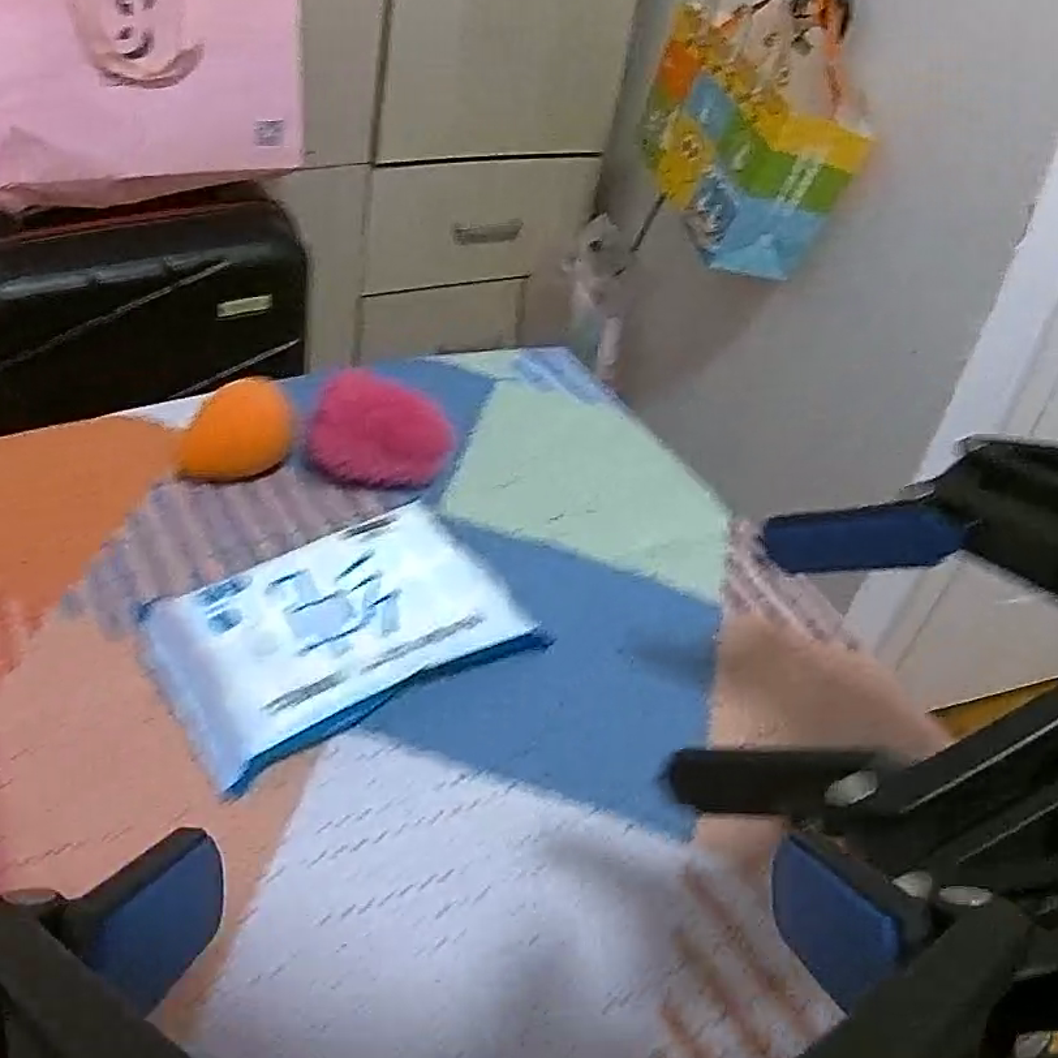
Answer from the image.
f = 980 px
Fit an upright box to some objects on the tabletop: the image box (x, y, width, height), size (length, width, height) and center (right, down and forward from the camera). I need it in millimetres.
- white wet wipes pack: [139, 503, 410, 293], [120, 72, 22], [-66, 38, 328] mm

